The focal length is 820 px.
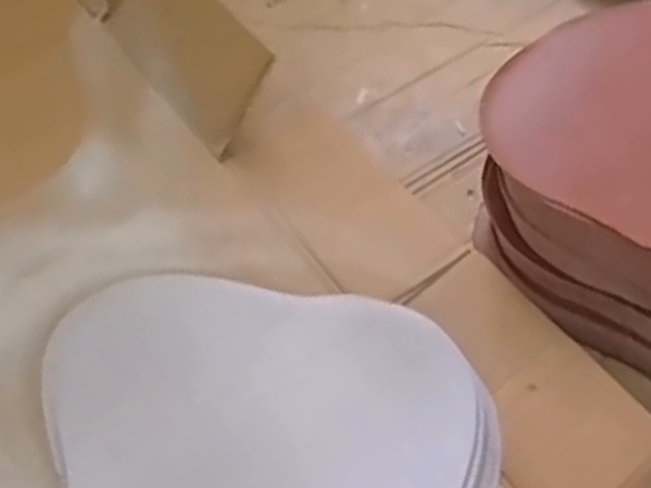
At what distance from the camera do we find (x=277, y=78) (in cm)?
85.7

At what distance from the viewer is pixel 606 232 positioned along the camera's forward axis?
0.609 m

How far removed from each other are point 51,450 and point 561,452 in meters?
0.409

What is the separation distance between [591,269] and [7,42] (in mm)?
662

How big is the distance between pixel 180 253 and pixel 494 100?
317mm

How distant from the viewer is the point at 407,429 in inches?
24.66

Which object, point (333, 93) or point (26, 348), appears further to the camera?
point (333, 93)

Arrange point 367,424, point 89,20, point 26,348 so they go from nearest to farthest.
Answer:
point 367,424 < point 26,348 < point 89,20

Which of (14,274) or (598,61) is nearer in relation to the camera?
(598,61)

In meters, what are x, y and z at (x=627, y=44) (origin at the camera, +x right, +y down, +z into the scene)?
(0.258, -0.171, 0.679)

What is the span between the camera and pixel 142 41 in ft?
2.921

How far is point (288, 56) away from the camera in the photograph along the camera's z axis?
0.870 meters

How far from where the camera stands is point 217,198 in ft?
2.627

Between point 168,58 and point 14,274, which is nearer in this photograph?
point 14,274

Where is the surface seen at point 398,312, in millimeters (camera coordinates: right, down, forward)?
(60, 56, 663)

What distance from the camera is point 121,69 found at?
89.1cm

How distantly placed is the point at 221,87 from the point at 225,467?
38.4 cm

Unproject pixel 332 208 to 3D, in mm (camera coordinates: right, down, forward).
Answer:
(8, -33, 778)

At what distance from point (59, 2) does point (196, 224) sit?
34.5cm

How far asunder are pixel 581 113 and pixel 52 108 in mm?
533

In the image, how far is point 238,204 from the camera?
0.796 meters

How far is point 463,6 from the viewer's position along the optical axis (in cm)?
91.8

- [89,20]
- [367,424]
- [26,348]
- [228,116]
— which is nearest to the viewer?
[367,424]
